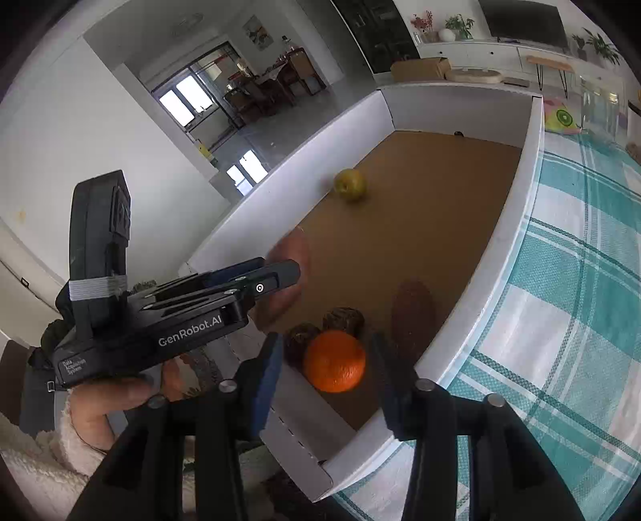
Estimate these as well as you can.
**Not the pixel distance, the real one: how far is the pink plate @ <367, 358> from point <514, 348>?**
I don't see a pink plate.

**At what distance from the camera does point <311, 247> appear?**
That's 13.1 in.

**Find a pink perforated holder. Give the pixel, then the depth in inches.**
I can't see the pink perforated holder here.

